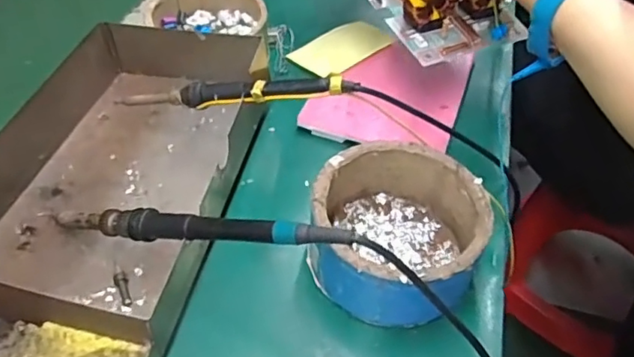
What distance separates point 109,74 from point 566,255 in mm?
1257

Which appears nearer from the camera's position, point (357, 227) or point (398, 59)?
point (357, 227)

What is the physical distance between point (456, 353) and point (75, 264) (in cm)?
27.3

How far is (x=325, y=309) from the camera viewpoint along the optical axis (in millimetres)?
398

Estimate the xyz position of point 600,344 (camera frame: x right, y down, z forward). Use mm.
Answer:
(537, 313, 1061)

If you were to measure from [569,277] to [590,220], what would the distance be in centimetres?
57.4

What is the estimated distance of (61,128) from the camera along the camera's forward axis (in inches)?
18.86

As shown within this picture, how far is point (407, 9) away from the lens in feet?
1.61

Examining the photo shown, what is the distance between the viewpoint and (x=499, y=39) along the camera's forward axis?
0.51 m

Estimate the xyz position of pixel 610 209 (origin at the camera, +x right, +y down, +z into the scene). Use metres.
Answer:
(0.459, 0.048, 0.867)

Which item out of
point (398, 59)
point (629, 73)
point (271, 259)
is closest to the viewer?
point (629, 73)

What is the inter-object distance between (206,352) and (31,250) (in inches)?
6.05

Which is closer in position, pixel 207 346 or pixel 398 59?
pixel 207 346

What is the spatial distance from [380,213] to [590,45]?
7.66 inches

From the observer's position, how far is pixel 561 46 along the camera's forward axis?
400mm

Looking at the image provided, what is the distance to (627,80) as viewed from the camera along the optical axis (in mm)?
332

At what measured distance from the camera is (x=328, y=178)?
399 mm

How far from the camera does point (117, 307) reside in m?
0.38

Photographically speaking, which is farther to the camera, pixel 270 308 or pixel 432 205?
pixel 432 205

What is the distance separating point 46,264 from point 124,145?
0.12m

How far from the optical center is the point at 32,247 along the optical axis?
16.13 inches

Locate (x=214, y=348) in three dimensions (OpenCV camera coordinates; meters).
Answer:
(-0.068, 0.113, 0.374)

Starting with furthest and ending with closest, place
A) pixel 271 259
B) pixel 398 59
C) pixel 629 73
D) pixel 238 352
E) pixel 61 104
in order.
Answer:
pixel 398 59 → pixel 61 104 → pixel 271 259 → pixel 238 352 → pixel 629 73
